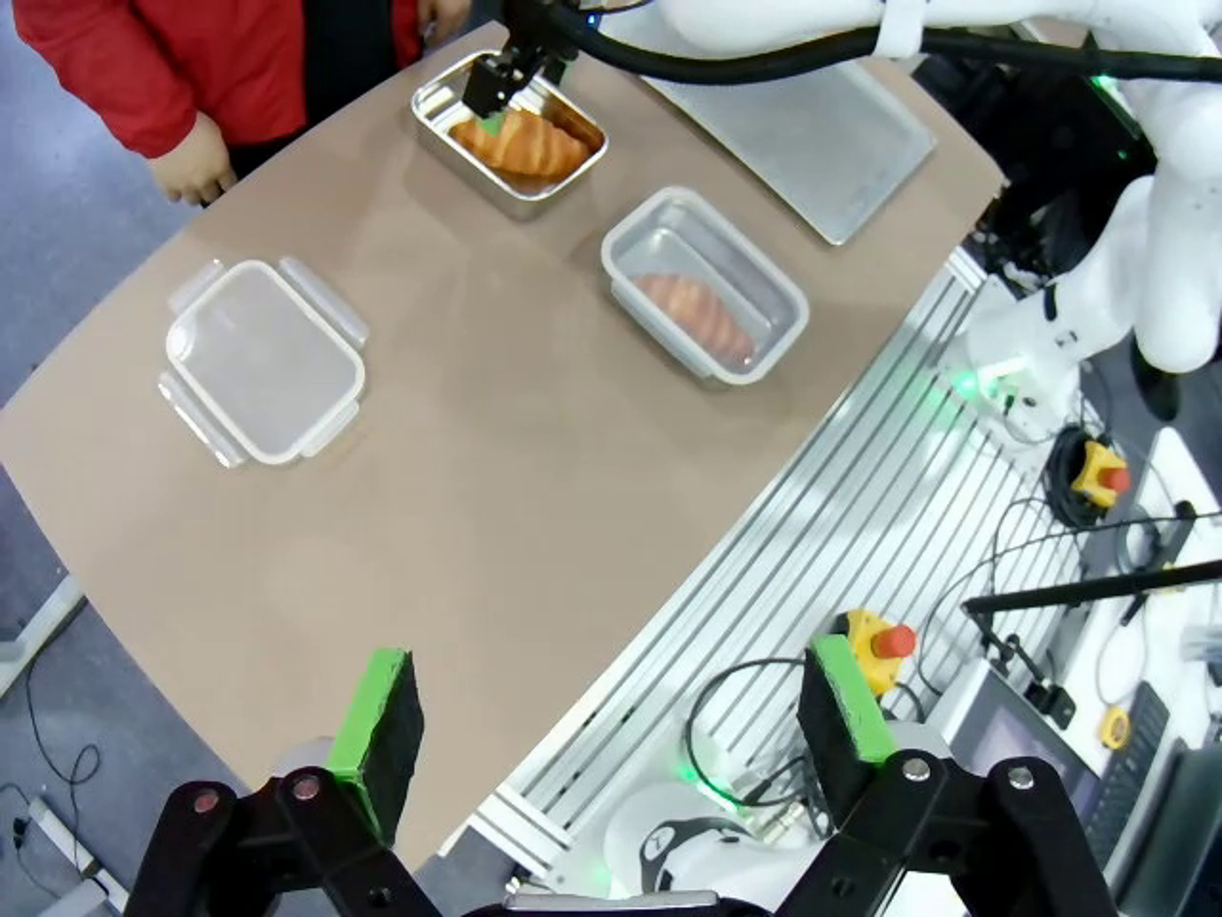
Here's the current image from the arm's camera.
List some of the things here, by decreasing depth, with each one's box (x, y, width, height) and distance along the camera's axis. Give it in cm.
1. black computer keyboard: [1085, 682, 84, 185]; 79.8 cm
2. yellow tape roll: [1100, 707, 30, 44]; 79.6 cm
3. gray flat tray: [601, 8, 335, 237]; 77.7 cm
4. clear plastic container: [601, 187, 209, 199]; 68.2 cm
5. croissant: [634, 275, 120, 92]; 64.7 cm
6. metal tray with croissant: [412, 52, 195, 168]; 63.9 cm
7. croissant: [451, 109, 141, 71]; 63.2 cm
8. clear plastic lid: [166, 262, 199, 202]; 56.9 cm

